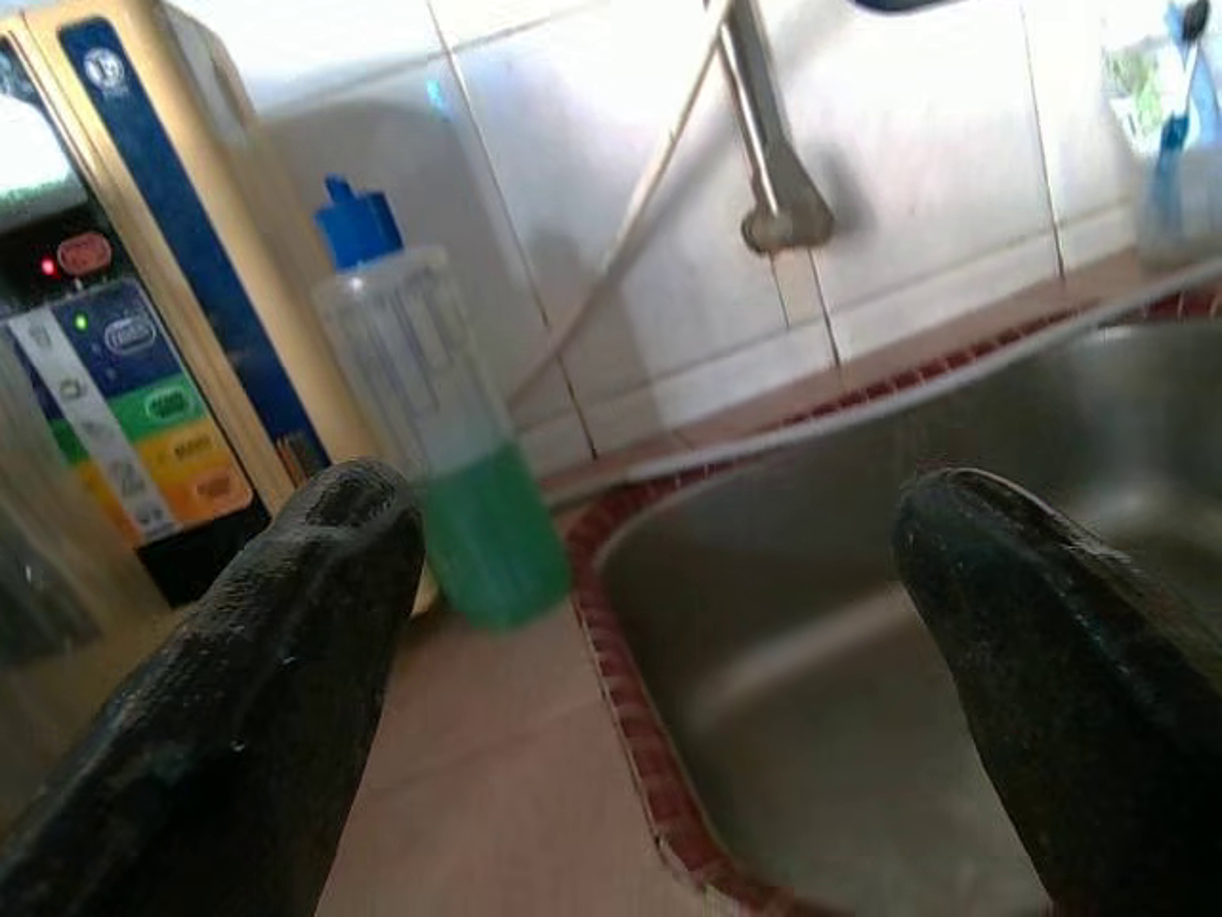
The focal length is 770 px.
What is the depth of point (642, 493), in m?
0.48
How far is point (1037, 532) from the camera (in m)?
0.08
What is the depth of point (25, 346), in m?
0.30
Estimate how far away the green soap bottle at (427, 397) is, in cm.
34.5
